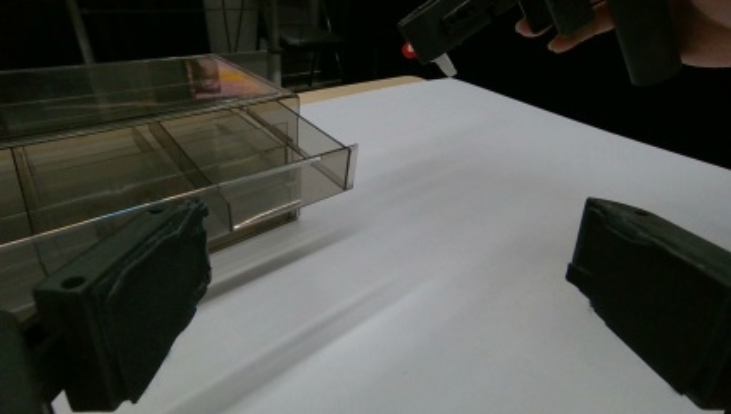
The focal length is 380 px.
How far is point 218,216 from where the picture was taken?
0.180m

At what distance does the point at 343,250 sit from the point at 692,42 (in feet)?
0.829

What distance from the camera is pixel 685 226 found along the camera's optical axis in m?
0.360

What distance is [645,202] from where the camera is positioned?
1.283 ft

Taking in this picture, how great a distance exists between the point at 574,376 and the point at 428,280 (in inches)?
4.08

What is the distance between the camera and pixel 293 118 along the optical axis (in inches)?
9.63

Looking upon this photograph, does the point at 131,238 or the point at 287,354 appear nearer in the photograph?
the point at 131,238

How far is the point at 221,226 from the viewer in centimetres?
18.5

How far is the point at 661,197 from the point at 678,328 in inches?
16.86

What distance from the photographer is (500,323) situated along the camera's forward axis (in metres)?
0.242

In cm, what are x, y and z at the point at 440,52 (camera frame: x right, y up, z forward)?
(3.9, 8.1, 19.6)

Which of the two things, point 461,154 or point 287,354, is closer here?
point 287,354

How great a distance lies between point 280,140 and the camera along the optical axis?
260mm

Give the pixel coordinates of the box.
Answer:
(130,130)

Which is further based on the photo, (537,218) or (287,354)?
(537,218)

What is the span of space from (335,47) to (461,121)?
1.169 metres

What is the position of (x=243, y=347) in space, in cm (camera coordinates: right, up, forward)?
(-6.9, -7.9, 21.0)

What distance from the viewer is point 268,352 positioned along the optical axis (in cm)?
20.9
